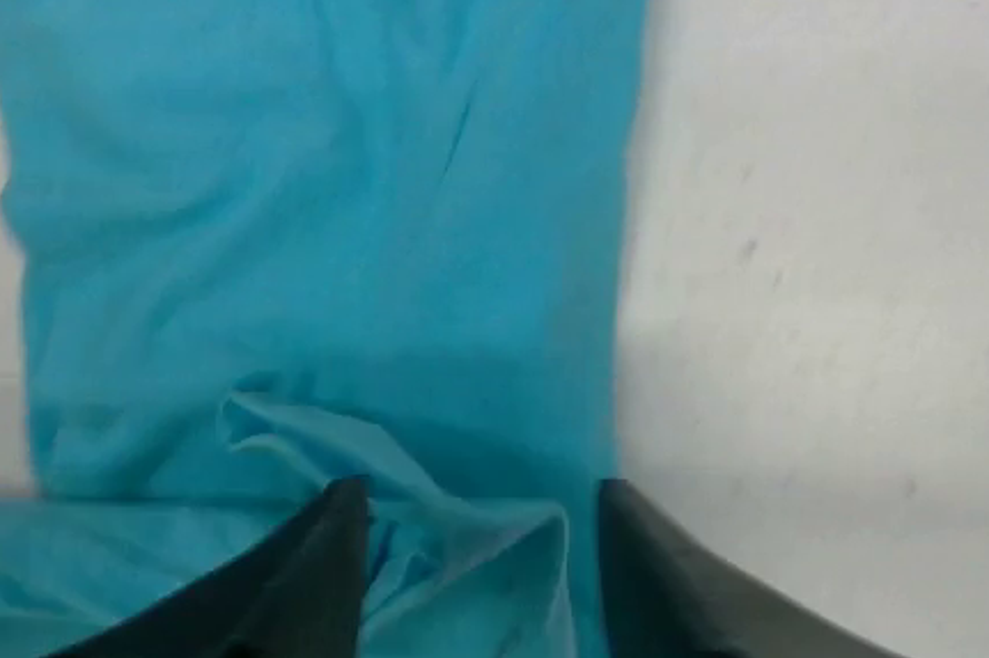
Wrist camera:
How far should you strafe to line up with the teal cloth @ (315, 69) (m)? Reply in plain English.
Centering the tool tip on the teal cloth @ (315, 69) calls for a sideways translation of 0.046 m left.
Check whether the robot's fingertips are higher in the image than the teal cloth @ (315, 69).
No.
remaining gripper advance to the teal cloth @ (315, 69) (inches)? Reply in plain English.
Looking down the gripper's axis, the fingertips are behind the teal cloth @ (315, 69) by 5.6 in.
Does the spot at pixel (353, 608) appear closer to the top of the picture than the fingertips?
No.
